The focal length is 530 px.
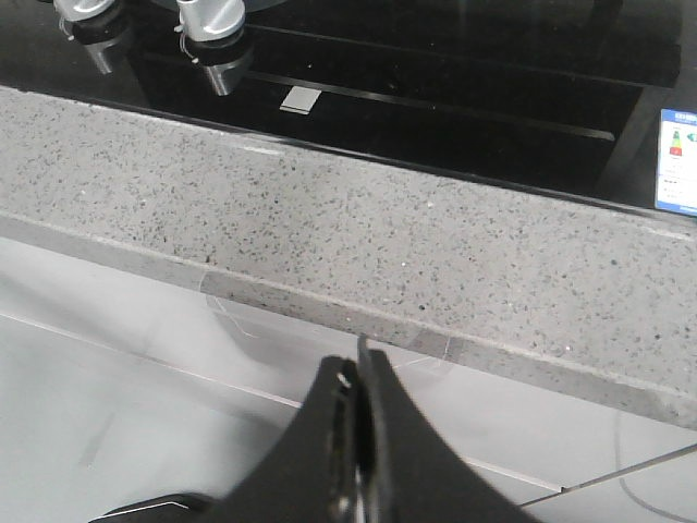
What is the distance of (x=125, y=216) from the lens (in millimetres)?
297

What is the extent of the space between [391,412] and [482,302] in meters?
0.18

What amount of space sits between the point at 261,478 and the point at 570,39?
0.33 m

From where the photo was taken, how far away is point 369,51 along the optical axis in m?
0.34

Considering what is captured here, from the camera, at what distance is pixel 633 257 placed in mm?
260

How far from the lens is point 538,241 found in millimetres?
269

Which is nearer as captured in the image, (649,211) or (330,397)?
(330,397)

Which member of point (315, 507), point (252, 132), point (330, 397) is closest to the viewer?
point (315, 507)

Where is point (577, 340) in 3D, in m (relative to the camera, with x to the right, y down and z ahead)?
(0.105, 0.041, 0.243)

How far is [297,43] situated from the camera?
345 millimetres

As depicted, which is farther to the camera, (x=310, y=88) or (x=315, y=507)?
(x=310, y=88)

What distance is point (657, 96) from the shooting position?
0.982ft

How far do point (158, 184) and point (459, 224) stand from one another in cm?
16.9

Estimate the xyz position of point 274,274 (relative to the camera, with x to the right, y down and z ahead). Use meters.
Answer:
(-0.036, 0.013, 0.273)

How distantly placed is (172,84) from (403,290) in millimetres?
200

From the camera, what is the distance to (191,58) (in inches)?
13.68

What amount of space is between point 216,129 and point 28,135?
11.7cm

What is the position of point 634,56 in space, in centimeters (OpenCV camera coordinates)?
(16.8, -11.2, 31.5)

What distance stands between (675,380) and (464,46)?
217mm

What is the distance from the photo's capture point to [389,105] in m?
0.31

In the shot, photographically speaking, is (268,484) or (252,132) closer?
(268,484)

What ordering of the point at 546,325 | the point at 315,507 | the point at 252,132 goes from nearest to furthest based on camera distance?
1. the point at 315,507
2. the point at 546,325
3. the point at 252,132

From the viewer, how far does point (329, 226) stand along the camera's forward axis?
0.931 ft
